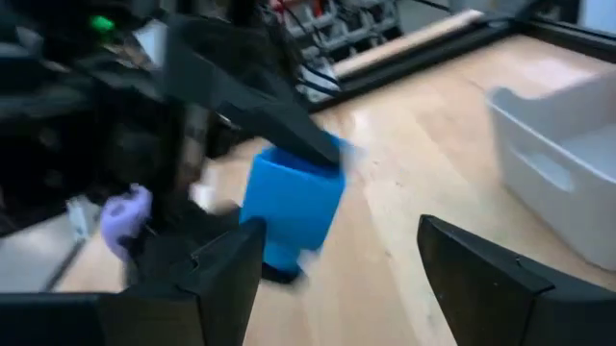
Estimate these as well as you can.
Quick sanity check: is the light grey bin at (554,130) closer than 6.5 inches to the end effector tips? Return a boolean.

false

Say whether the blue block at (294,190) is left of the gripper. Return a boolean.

true

